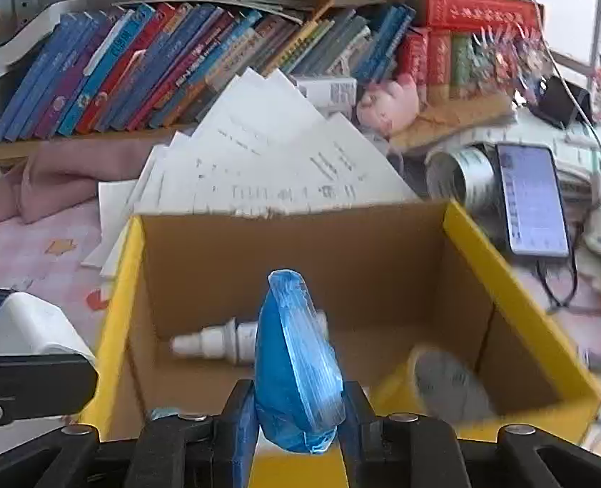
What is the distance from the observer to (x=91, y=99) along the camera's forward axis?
0.75 metres

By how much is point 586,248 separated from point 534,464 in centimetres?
55.3

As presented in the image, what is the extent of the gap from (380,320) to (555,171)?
314mm

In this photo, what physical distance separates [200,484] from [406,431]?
1.54 inches

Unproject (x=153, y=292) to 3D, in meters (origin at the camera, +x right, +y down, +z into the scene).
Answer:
(-0.113, 0.036, 0.397)

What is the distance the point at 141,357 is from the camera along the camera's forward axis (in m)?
0.34

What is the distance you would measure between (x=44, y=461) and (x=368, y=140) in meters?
0.67

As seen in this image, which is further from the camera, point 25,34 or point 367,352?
point 25,34

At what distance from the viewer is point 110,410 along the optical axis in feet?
0.77

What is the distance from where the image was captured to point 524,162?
0.59 m

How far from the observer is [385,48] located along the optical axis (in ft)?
2.53

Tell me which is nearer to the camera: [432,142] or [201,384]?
[201,384]

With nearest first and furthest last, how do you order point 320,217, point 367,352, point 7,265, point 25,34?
point 320,217 < point 367,352 < point 7,265 < point 25,34

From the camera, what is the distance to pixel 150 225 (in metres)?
0.37

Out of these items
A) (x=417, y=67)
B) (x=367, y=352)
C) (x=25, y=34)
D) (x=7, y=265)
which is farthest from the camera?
(x=417, y=67)

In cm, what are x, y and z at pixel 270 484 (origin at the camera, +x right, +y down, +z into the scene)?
(-1.2, 9.8, 20.3)

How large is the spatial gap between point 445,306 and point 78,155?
1.646 feet

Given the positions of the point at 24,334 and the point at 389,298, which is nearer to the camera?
the point at 24,334

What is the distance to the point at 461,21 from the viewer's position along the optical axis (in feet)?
2.53

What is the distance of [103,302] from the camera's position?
47.4 centimetres

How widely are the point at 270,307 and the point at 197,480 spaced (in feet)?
0.19

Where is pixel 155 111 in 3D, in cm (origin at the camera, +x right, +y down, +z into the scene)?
(-21.9, -20.2, 77.4)

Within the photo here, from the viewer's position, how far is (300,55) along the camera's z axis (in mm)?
752
